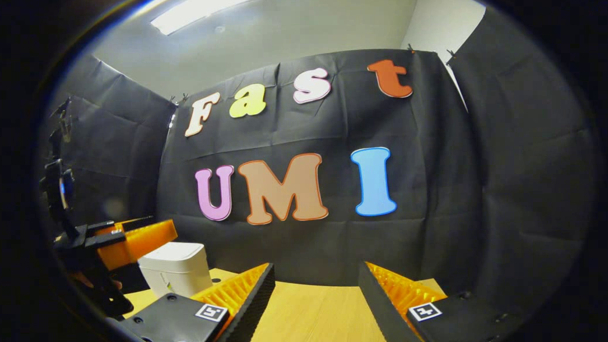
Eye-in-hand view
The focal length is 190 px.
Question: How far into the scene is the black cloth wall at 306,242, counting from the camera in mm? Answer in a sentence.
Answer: In this image, the depth of the black cloth wall at 306,242 is roughly 675 mm.

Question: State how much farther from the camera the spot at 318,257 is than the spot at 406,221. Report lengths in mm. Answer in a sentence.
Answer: Measured from the camera, the spot at 318,257 sits behind the spot at 406,221 by 92 mm.

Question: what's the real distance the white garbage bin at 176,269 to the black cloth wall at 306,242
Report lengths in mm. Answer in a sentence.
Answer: The segment joining the white garbage bin at 176,269 and the black cloth wall at 306,242 has a length of 484 mm.

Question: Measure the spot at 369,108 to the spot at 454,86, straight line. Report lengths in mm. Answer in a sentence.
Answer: The distance of the spot at 369,108 from the spot at 454,86 is about 455 mm.

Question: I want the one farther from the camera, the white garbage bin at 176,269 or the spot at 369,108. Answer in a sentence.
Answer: Comparing the spot at 369,108 and the white garbage bin at 176,269, the more distant object is the spot at 369,108.

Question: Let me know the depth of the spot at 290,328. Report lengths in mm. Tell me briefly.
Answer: The camera depth at the spot at 290,328 is 357 mm.

